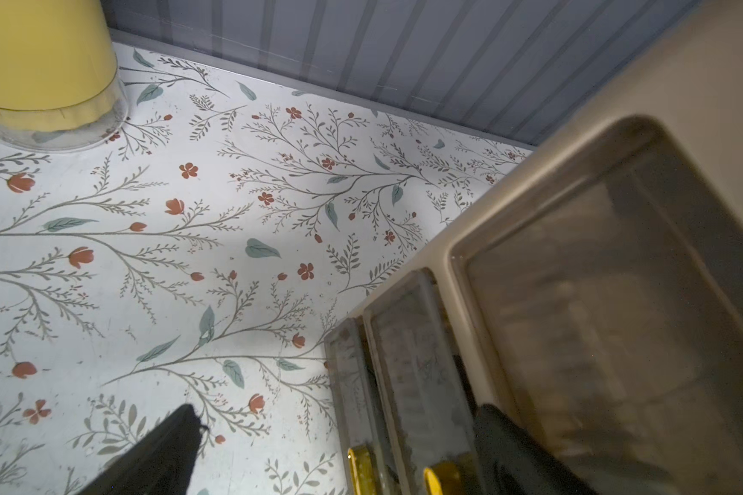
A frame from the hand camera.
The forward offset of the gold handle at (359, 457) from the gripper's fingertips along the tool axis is 3.5 cm.
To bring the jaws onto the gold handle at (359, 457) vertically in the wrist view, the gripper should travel 8.3 cm down.
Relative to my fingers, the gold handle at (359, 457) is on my right.
